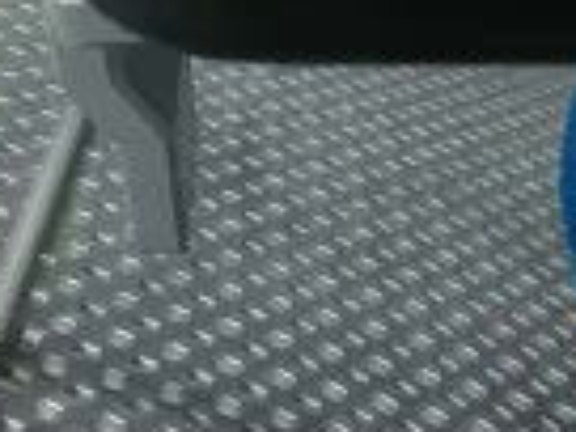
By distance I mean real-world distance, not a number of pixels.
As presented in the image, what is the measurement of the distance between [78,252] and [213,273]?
0.170ft

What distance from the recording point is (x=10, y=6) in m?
0.584

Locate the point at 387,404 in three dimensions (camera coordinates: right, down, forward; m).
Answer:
(0.036, 0.068, 0.470)

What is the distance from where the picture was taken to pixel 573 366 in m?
0.531

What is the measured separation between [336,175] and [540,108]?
0.183 metres

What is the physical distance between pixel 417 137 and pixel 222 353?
214mm

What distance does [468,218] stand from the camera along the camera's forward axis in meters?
0.589

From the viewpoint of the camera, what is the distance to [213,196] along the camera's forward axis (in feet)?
1.725

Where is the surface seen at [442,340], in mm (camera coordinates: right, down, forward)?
(61, 49, 508)

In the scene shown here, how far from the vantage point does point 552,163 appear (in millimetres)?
663

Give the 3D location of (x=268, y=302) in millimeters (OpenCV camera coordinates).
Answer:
(-7, 33, 486)

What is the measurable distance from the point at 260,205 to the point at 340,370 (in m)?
0.092

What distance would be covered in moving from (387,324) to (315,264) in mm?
38

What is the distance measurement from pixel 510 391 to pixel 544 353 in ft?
0.118

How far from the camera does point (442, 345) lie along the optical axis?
507 mm

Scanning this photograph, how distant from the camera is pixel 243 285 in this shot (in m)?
0.489

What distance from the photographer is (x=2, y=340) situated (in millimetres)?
406

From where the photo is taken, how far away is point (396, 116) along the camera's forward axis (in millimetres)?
641
